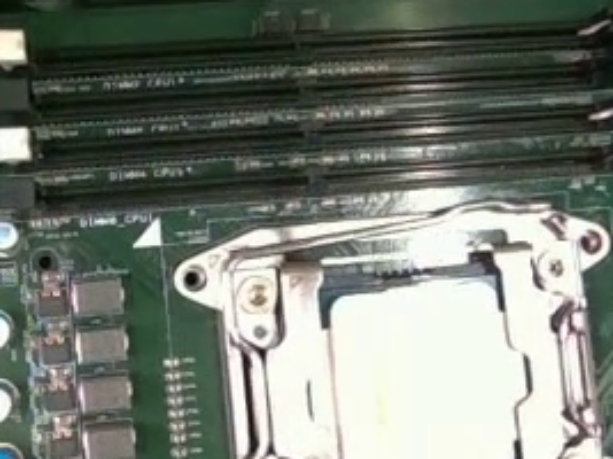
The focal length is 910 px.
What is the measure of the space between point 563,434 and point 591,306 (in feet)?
0.101

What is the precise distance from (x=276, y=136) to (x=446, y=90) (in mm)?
42

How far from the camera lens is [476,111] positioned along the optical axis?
0.216m

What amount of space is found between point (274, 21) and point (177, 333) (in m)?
0.074

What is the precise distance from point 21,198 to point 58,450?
0.182 feet

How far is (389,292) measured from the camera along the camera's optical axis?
7.92 inches

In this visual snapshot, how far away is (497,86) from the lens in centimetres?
21.7

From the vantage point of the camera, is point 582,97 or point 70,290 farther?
point 582,97

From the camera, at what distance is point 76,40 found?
19.8cm

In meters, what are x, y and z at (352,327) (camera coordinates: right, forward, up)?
(0.009, 0.199, -0.021)

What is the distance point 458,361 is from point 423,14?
0.263ft

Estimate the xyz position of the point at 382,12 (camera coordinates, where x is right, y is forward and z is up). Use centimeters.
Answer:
(1.7, 21.4, 5.1)

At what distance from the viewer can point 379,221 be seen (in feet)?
0.684

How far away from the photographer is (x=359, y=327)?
0.654 feet

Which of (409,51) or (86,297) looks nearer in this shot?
(86,297)

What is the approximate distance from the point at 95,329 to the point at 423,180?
8.1cm

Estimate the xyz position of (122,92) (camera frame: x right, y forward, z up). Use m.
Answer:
(-0.041, 0.198, 0.030)

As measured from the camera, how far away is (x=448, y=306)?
0.204 m

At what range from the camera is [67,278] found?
0.635 feet

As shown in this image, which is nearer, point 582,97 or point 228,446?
point 228,446

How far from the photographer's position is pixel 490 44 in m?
0.217
